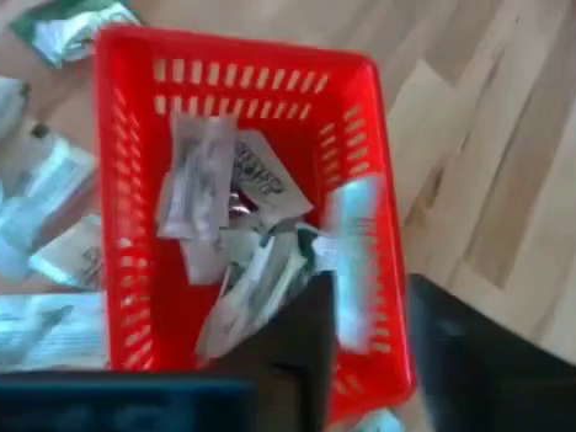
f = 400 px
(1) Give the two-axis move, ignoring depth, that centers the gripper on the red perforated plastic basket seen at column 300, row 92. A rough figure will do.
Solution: Left: 0.03 m, up: 0.05 m.
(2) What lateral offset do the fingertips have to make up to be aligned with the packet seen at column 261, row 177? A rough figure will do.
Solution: Left: 0.05 m.
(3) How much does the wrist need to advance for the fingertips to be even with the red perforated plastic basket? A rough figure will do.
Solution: Roughly 0.11 m.
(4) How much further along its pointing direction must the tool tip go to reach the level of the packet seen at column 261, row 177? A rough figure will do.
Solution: Roughly 0.10 m.
